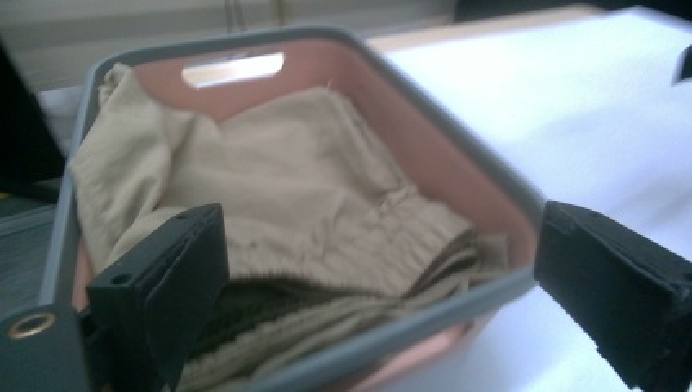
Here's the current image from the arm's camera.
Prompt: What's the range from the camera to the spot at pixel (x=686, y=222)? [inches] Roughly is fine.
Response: 11

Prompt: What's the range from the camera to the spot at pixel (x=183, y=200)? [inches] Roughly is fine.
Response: 8

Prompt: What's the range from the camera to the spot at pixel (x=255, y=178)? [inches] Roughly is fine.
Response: 9

